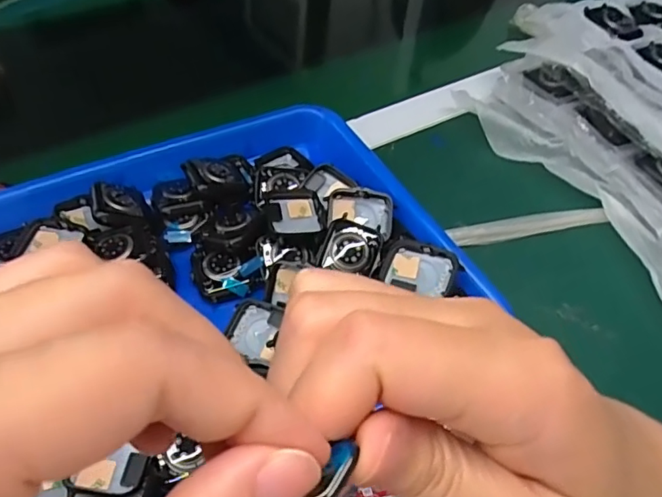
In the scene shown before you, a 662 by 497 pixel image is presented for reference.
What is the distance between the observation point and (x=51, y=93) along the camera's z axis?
201.1 centimetres

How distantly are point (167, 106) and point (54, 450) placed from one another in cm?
239.1

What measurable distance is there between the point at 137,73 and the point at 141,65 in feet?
0.117

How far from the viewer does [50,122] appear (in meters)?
2.039

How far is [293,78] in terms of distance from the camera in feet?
6.786

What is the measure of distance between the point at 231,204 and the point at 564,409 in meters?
0.293

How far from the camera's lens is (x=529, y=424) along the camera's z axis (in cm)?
11.6

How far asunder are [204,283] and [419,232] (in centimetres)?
14.4

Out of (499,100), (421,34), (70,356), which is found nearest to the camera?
(70,356)

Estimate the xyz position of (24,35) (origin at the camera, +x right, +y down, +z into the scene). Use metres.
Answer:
(-1.103, -0.764, 1.885)

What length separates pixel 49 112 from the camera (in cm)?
202.4

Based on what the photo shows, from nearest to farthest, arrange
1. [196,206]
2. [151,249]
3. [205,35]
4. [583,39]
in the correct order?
[151,249] → [196,206] → [583,39] → [205,35]

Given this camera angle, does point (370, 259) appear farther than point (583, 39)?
No

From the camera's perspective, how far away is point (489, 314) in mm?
134

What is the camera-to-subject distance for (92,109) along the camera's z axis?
212.7cm

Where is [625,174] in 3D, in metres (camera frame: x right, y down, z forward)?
(0.218, -0.055, 0.420)

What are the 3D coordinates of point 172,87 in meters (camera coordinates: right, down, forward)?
(-0.674, -0.680, 2.260)

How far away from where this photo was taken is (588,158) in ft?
1.448

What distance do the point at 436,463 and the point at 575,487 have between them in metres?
0.031

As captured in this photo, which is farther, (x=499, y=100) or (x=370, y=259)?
(x=499, y=100)

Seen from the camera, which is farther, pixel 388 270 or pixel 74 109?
pixel 74 109

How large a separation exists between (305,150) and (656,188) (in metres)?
0.257

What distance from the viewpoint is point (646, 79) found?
414 mm
